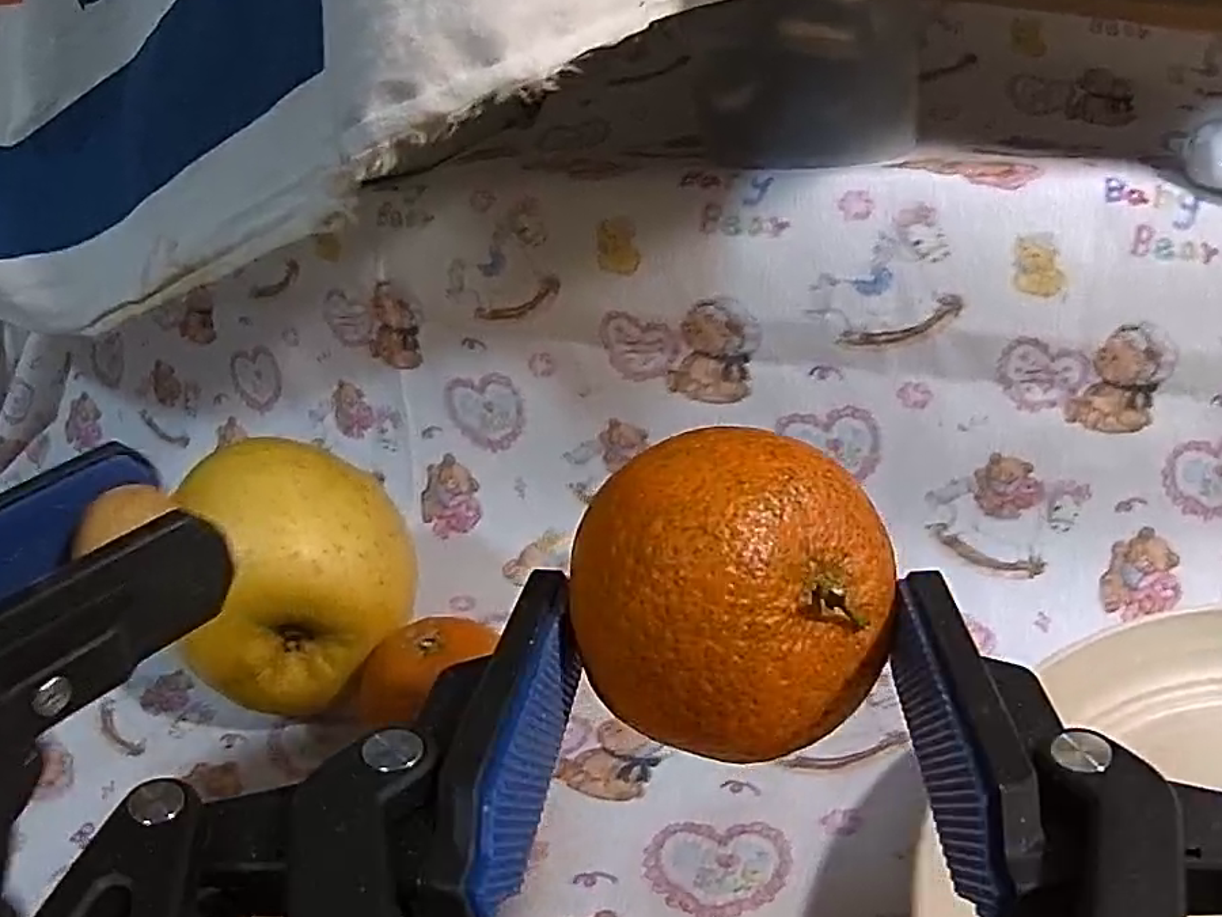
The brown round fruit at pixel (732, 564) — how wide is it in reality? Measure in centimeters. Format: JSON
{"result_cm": 4.4}
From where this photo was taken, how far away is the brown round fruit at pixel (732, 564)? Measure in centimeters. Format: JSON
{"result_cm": 10.3}
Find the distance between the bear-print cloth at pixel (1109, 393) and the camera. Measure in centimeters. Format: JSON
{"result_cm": 24.1}
